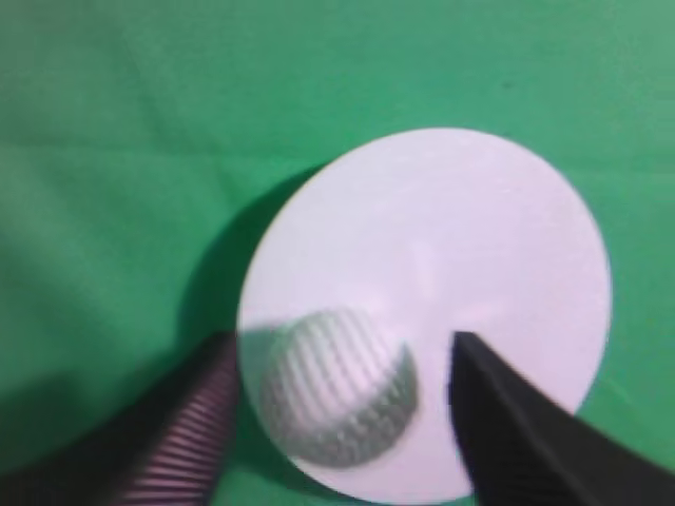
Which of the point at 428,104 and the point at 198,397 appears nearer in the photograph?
the point at 198,397

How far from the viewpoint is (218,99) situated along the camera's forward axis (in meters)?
0.167

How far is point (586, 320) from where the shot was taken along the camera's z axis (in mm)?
171

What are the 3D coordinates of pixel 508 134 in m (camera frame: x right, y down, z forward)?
(0.055, -0.033, 0.169)

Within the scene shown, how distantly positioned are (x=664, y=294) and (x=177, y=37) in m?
0.179

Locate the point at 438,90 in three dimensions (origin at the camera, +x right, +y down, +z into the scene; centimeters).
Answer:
(3.2, -4.7, 16.8)

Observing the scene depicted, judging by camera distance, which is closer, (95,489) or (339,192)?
(95,489)

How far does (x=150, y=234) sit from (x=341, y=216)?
0.210 feet

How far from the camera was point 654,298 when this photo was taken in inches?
6.84

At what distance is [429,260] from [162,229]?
87 mm

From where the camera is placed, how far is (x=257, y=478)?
17.9cm

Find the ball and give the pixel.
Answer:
(338,388)

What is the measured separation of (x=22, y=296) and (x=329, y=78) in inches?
4.85

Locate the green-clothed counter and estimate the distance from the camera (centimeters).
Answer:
(127, 157), 16.9 centimeters

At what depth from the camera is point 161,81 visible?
16.7cm

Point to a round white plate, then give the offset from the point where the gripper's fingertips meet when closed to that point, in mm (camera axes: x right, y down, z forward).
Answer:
(454, 263), offset (35, -23, 44)

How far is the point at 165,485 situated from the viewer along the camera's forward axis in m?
0.070

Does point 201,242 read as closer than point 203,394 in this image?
No

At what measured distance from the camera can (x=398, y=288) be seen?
164 mm

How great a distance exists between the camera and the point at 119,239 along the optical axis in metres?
0.171
